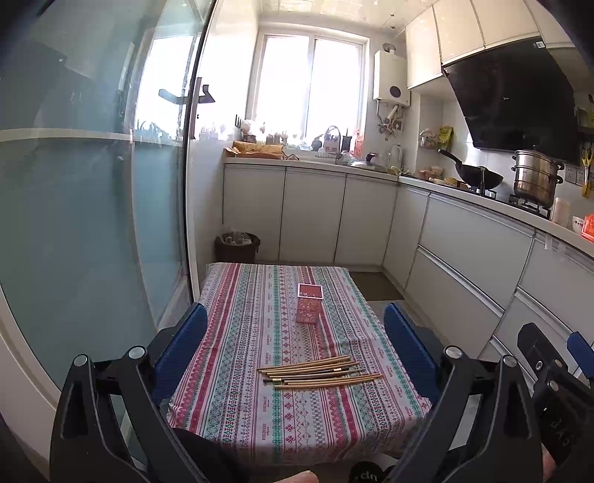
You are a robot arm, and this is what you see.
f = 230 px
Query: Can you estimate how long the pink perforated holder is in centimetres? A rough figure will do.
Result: 12 cm
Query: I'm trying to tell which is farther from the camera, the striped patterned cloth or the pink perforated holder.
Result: the pink perforated holder
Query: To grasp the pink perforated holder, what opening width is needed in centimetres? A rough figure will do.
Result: 7 cm
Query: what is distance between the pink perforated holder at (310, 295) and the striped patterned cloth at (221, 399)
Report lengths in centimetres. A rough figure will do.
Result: 41 cm
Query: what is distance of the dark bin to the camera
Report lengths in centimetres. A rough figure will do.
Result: 129 cm
